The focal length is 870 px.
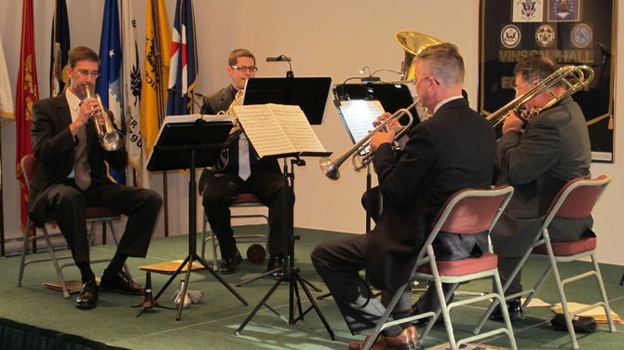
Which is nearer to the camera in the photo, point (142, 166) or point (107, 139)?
point (107, 139)

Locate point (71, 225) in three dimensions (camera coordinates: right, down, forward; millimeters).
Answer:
(-1398, 295, 5059)

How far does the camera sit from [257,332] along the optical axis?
445cm

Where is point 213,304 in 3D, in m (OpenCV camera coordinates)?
(-0.57, 0.76, 5.07)

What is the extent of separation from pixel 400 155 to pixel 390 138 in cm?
9

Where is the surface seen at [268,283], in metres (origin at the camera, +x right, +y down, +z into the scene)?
(-0.28, 0.71, 5.68)

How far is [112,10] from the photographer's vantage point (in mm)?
7523

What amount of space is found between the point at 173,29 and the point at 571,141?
14.5 ft

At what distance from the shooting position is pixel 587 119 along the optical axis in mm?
6453

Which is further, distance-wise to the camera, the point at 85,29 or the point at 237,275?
the point at 85,29

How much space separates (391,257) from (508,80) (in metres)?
3.52

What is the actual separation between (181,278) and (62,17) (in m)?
2.75

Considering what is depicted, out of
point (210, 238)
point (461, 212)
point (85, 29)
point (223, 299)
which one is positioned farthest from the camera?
point (85, 29)

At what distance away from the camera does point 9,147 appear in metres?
7.20

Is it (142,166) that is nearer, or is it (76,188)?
(76,188)

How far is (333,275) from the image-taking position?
4004mm

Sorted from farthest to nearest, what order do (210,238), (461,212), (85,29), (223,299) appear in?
(85,29), (210,238), (223,299), (461,212)

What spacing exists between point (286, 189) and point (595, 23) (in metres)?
3.10

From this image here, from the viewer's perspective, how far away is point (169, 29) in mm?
7977

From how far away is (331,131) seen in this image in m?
8.08

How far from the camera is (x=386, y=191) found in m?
3.71

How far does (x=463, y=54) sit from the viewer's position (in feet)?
23.2

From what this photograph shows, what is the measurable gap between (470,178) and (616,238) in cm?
322
